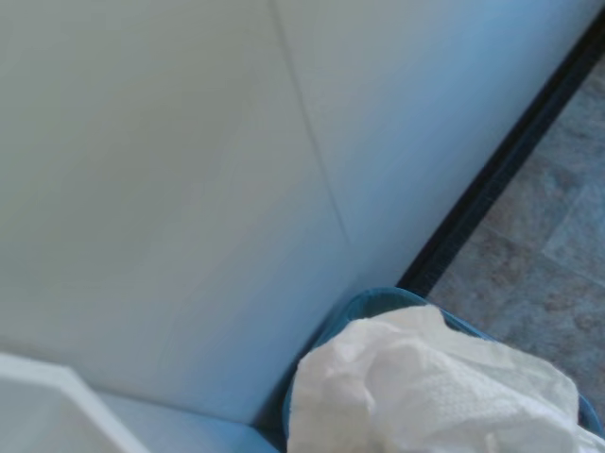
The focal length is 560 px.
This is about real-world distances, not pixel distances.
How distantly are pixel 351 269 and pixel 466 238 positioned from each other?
0.482 m

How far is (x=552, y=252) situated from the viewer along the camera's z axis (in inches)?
44.74

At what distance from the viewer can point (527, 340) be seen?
42.34 inches

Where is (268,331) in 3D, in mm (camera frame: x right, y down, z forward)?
(-47, 116, 646)

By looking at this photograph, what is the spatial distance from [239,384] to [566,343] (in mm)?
690

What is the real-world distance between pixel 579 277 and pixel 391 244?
453 millimetres

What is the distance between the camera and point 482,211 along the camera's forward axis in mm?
1196

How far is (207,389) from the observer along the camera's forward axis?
58.7cm

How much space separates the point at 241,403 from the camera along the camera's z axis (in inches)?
27.13

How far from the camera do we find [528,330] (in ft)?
3.549

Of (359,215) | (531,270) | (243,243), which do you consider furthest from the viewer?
(531,270)

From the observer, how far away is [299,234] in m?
0.575

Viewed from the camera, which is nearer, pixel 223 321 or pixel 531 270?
pixel 223 321

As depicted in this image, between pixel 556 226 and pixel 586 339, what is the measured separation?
0.234m

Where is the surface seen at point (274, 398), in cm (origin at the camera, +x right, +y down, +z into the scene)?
(-4.9, 23.3, 78.5)

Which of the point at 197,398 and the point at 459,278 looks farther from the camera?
the point at 459,278

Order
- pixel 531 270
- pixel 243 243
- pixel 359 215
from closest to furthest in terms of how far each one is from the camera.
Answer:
pixel 243 243, pixel 359 215, pixel 531 270

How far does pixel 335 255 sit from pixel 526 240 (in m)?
0.615

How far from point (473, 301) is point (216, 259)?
2.548 feet

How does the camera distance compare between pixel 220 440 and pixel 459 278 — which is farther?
pixel 459 278

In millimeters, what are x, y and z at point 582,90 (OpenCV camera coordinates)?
(606, -312, 1273)

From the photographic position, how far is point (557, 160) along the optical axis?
1.216 m

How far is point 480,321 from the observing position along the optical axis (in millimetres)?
1105
